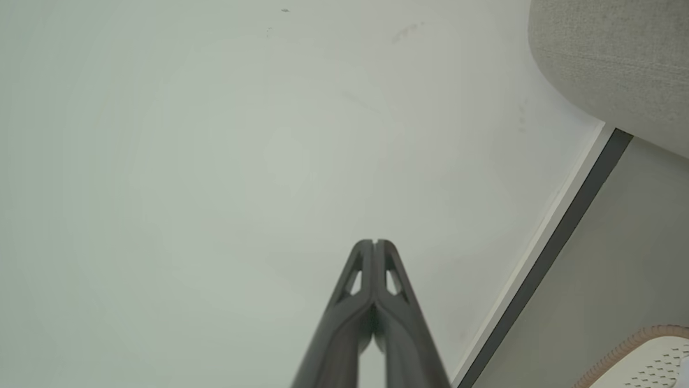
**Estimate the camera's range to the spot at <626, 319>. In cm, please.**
Approx. 47 cm.

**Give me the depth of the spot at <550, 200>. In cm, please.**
Approx. 60 cm.

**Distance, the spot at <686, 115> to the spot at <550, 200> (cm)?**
Approx. 45 cm.

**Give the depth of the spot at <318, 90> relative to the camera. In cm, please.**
Approx. 53 cm.

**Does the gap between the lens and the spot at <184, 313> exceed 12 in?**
Yep.

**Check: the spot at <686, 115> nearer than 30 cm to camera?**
Yep.

